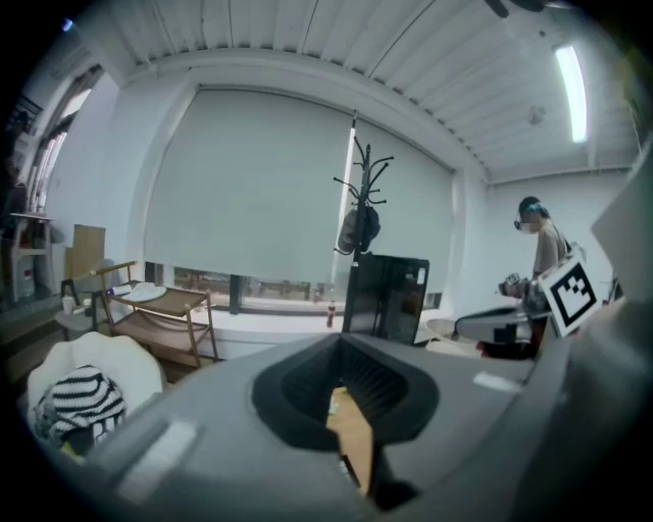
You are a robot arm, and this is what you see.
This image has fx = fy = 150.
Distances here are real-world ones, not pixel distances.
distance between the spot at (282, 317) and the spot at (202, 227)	3.1 ft
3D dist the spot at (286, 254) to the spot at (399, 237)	3.6 ft
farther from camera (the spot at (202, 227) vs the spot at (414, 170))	the spot at (414, 170)
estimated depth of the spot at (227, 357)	2.9 ft
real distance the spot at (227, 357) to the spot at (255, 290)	1.9 ft
